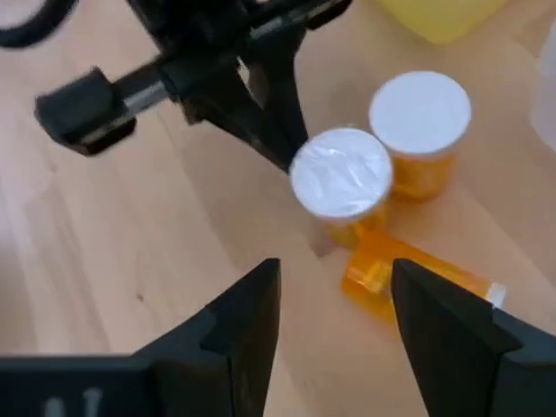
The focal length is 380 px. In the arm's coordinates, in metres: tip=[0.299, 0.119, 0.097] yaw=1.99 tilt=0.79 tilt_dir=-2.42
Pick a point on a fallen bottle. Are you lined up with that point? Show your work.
Fallen bottle: pixel (373, 270)
Spot straight below the gripper: (381, 307)
Error right in the picture ≈ -0.003 m
Error up in the picture ≈ 0.019 m
Picture right, in the arm's axes = (cos(yaw), sin(yaw)) = (cos(1.99), sin(1.99)) = (-0.407, 0.913)
Picture up, in the arm's axes = (-sin(yaw), cos(yaw)) = (-0.913, -0.407)
Move = error right · picture right + error up · picture up = -0.003 · (-0.407, 0.913) + 0.019 · (-0.913, -0.407) = (-0.016, -0.010) m
New position = tip + move = (0.299, 0.119) + (-0.016, -0.010) = (0.283, 0.109) m
Length of the move = √((-0.016)² + (-0.010)²) = 0.019 m
Lined up (within 0.02 m)? 0.019 < 0.02, so yes
